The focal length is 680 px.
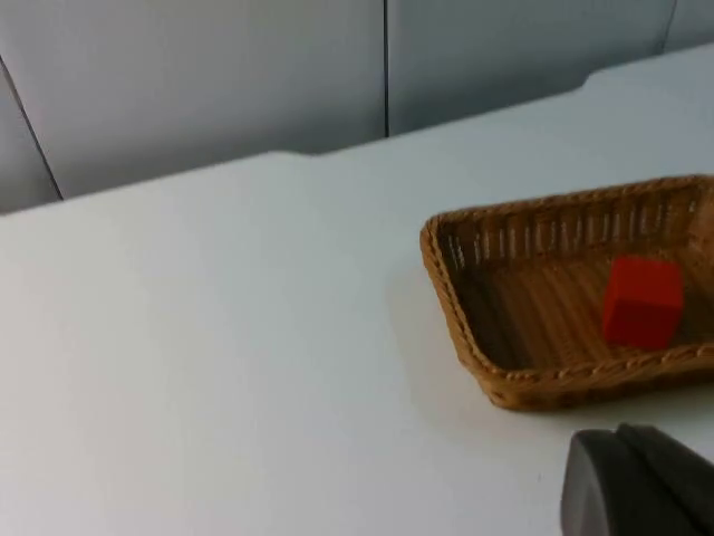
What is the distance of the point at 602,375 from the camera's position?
0.48 meters

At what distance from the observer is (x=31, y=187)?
0.77m

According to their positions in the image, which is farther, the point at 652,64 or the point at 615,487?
the point at 652,64

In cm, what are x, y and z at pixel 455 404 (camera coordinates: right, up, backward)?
(7.3, -9.6, -53.0)

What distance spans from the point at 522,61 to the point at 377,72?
19.4cm

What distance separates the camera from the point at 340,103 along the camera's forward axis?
82.2 centimetres

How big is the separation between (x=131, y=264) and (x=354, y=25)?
35.5 cm

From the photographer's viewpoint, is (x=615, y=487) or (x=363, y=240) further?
(x=363, y=240)

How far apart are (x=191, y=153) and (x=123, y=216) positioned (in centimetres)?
12.1

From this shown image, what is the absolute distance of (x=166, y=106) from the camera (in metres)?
0.76

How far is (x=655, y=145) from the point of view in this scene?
0.77 m

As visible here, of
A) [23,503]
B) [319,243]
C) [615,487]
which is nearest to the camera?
[615,487]

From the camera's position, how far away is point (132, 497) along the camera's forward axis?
488mm

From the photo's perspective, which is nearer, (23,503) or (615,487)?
(615,487)

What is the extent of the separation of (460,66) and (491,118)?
0.247ft

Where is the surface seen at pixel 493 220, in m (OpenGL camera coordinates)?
(0.117, 0.053, -0.605)

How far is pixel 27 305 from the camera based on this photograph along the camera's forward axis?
0.64m

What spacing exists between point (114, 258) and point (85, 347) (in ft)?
0.39

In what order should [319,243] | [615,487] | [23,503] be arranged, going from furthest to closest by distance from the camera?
[319,243]
[23,503]
[615,487]

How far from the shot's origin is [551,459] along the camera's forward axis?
49.2cm

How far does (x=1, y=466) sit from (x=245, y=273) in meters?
0.26

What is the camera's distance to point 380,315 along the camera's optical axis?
603 mm

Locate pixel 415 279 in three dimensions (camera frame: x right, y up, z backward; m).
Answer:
(0.050, 0.001, -0.634)
